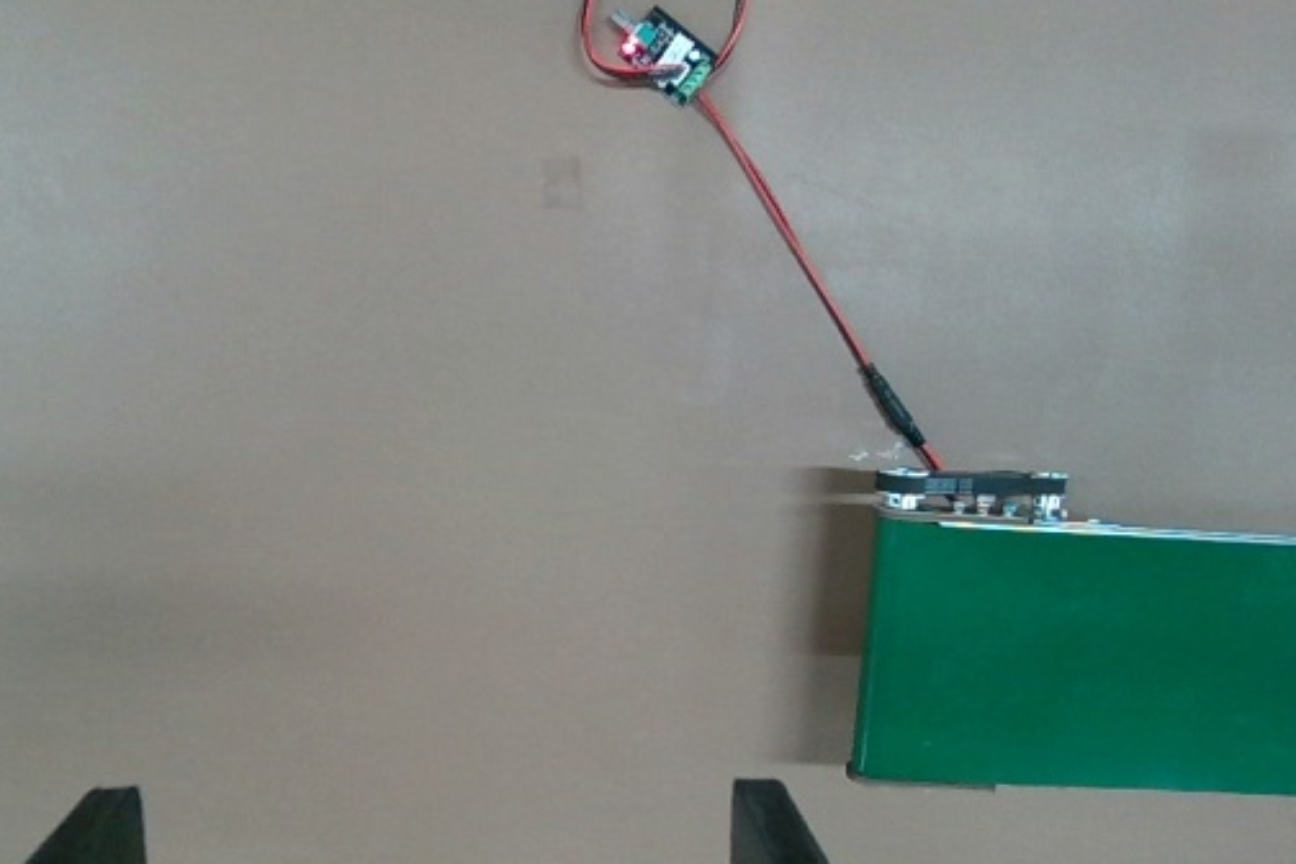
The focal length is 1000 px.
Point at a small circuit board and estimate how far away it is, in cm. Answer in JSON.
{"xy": [657, 45], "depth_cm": 57.1}
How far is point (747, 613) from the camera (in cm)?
61.7
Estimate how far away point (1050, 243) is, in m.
0.598
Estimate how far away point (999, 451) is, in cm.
61.1
